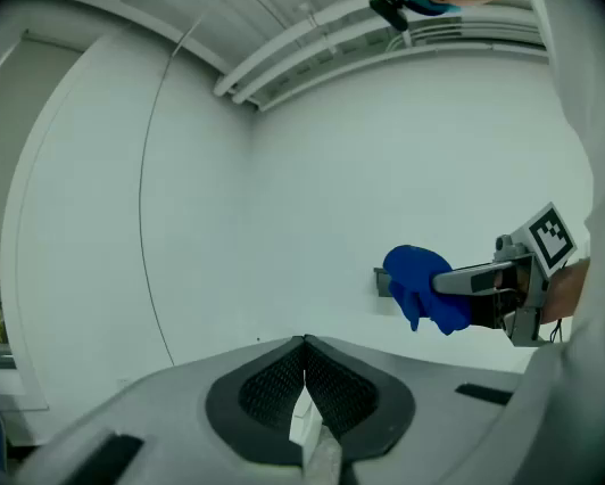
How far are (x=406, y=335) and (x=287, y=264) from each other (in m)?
0.786

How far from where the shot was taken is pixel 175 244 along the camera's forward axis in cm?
91.1

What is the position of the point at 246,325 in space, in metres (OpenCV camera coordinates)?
(-0.464, 0.682, 1.288)

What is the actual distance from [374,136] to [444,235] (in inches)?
26.23

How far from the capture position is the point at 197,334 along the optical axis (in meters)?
0.947

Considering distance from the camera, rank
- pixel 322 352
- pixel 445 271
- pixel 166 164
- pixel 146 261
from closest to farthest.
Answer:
pixel 322 352 → pixel 445 271 → pixel 146 261 → pixel 166 164

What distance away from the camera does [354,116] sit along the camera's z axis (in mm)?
967

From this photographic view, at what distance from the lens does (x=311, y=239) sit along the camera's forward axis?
40.62 inches

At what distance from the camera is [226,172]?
1254 millimetres

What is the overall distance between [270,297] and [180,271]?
62.1 centimetres

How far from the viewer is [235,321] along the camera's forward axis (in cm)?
121.1

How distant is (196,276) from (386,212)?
1193 millimetres

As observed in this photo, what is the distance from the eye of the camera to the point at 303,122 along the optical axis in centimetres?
119.9

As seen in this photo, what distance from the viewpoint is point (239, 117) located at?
54.06 inches

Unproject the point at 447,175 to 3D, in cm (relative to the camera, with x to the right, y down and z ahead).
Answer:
(69.8, -32.8, 66.6)

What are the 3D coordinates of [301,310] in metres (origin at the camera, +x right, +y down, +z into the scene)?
(-0.002, 0.415, 1.004)

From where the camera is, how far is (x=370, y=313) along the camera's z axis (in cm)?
78.9

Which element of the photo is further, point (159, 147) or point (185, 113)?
point (185, 113)

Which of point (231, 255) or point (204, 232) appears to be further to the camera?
point (231, 255)

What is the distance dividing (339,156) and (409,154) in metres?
0.406

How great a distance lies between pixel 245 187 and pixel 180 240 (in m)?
0.707

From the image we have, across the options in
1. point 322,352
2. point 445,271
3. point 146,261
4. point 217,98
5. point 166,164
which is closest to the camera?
point 322,352
